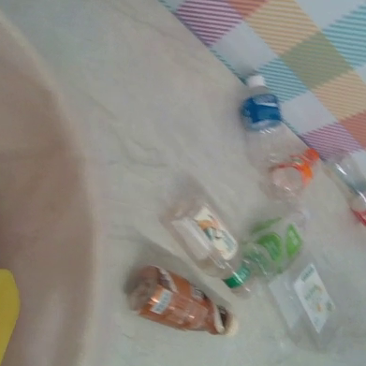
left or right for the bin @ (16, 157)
Left
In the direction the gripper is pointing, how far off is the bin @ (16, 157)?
11.2 centimeters
